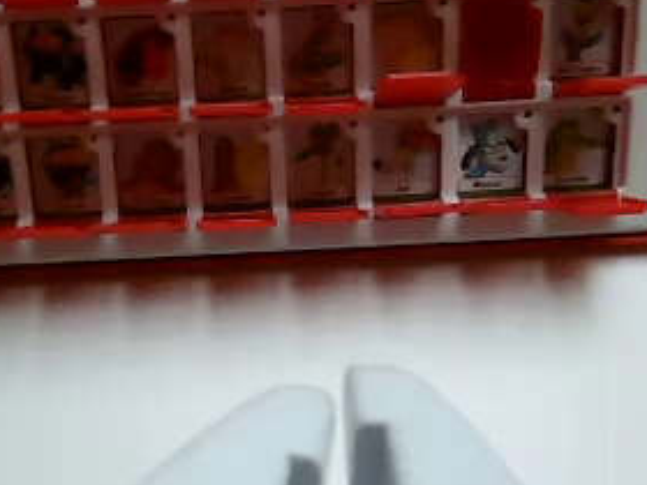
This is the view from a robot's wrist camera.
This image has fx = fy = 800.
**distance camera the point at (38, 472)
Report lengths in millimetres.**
250 millimetres.

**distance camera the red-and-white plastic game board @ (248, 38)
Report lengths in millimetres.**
285 millimetres.

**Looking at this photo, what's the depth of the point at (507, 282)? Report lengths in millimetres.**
304 millimetres.

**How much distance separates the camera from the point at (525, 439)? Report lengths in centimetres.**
26.6 centimetres.

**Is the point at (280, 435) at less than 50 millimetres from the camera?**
No.

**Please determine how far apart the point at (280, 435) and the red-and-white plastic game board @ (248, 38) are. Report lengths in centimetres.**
21.9 centimetres.

